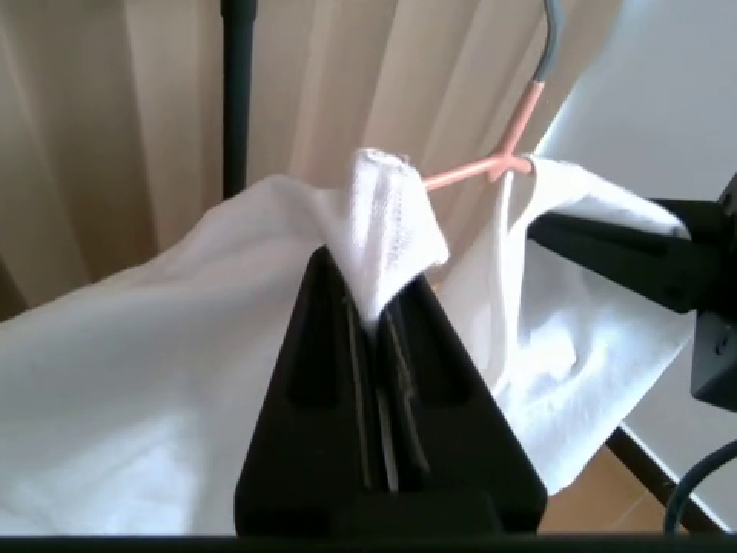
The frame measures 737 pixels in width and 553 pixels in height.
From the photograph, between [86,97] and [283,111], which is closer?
[86,97]

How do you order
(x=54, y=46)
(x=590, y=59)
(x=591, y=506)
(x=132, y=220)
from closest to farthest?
(x=54, y=46) → (x=132, y=220) → (x=590, y=59) → (x=591, y=506)

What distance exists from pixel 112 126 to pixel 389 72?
1.361 feet

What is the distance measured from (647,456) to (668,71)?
974mm

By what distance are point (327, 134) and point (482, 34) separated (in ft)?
0.943

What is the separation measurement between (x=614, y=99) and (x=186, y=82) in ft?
3.036

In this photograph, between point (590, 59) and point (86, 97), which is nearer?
point (86, 97)

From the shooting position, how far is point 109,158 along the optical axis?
58.4 centimetres

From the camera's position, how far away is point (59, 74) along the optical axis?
46.9cm

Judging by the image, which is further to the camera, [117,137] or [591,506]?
[591,506]

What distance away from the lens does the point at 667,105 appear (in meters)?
1.141

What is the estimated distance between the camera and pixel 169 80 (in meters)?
0.553

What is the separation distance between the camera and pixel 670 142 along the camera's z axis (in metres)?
1.153

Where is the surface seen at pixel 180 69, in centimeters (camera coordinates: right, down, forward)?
(-21.8, -23.9, 55.1)

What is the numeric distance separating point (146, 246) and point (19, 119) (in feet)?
0.950

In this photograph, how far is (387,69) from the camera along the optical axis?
75.8cm

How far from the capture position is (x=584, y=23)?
882 mm

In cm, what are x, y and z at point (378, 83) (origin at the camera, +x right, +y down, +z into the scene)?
(1.3, -29.8, 76.8)

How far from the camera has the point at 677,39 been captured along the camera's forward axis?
3.416 ft

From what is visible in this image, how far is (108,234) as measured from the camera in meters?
0.678

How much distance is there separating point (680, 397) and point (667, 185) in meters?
0.520

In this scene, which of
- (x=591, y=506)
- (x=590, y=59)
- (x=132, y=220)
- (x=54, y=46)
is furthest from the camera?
(x=591, y=506)

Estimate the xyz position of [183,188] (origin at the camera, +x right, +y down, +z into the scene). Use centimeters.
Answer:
(-26.7, -12.7, 68.9)
